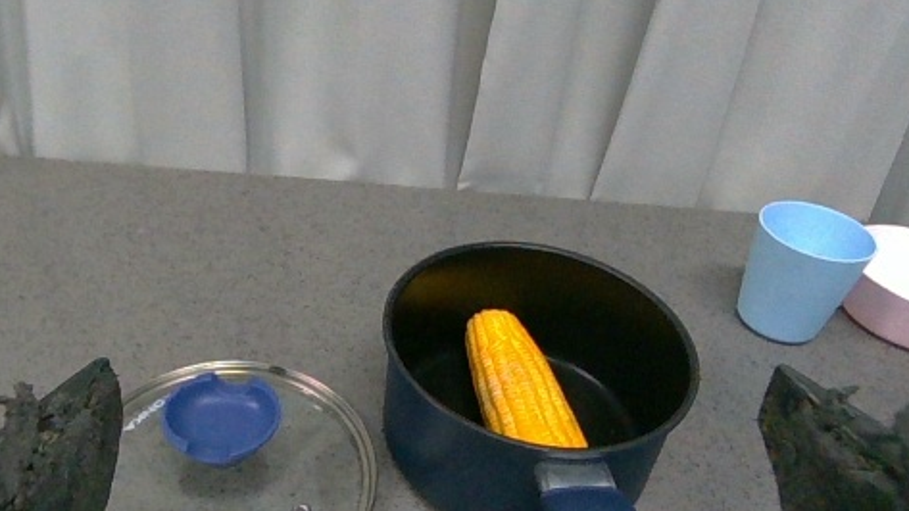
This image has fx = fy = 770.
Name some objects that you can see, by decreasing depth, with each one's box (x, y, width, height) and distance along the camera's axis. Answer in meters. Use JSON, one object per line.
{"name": "light blue cup", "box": [736, 202, 140, 142], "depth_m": 0.512}
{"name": "yellow corn cob", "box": [467, 309, 121, 139], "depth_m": 0.412}

